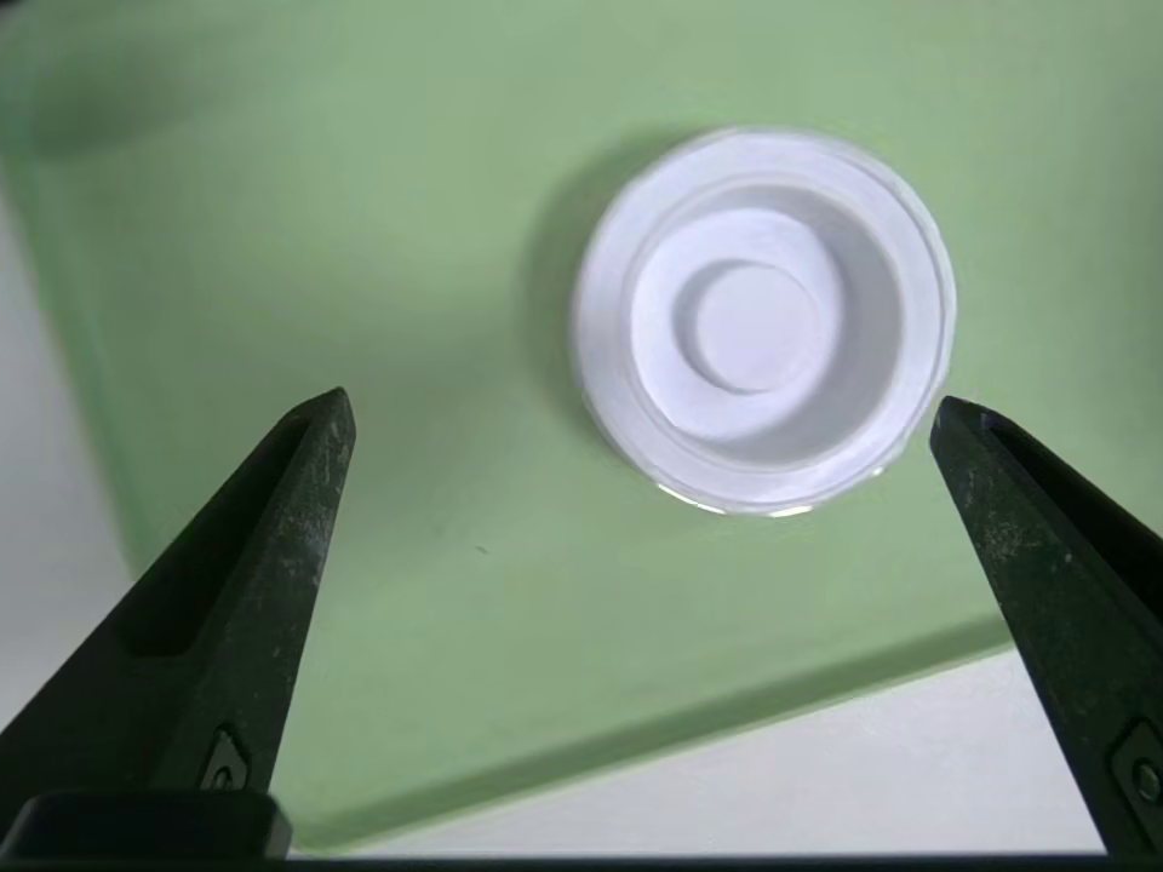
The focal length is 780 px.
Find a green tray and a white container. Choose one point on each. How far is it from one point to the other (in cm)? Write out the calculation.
Green tray: at (315, 177), depth ≈ 23.4 cm
White container: at (761, 316), depth ≈ 22.5 cm
Gap in the image plane ≈ 13.9 cm
Depth gap = 23.4 - 22.5 = 0.9 cm
Total distance = √(gap in the image plane² + depth gap²) = √(13.9² + 0.9²) = 13.9 cm
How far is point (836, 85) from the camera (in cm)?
24.2
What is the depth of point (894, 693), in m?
0.257
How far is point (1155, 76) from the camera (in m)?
0.249
